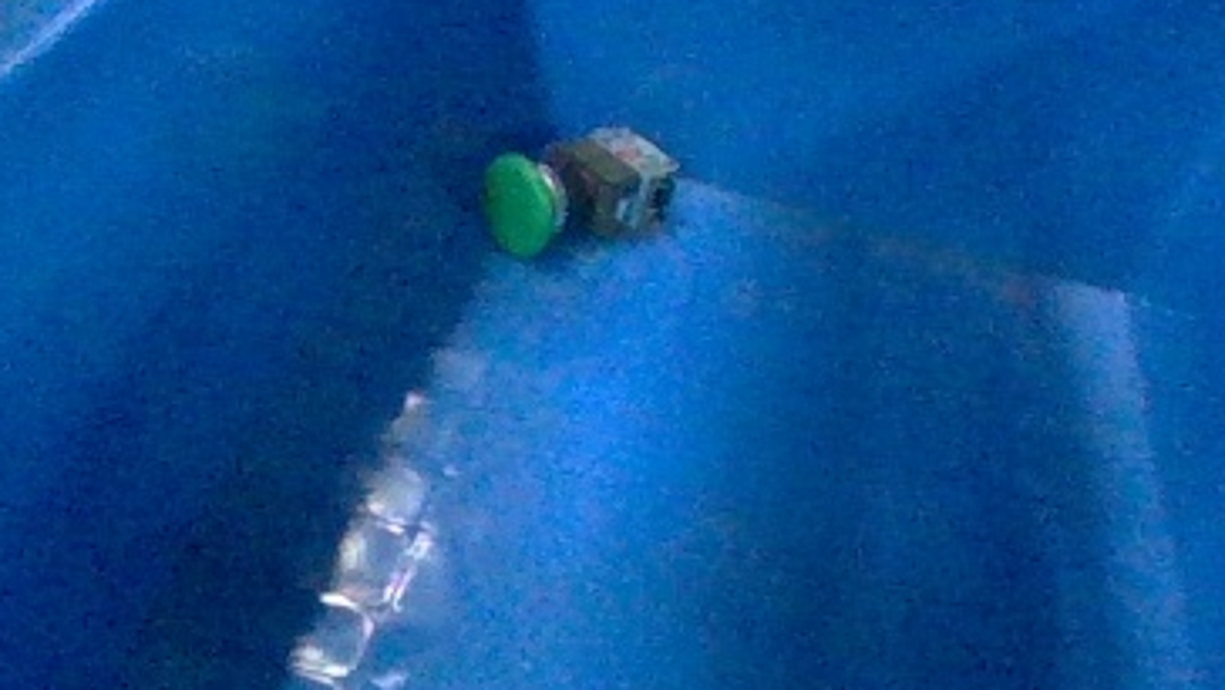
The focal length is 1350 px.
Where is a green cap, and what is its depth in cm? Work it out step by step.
Pixel: (526, 207)
Endpoints: (525, 156), (525, 257)
Span in the image = 257 - 156 = 101 px
Actual span ≈ 3.9 cm
Depth = focal length · actual span / span in the image = 1350 · 3.9 / 101 = 52.1 cm
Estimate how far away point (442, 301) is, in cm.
49.9
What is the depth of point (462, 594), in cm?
40.5
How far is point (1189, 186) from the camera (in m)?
0.55
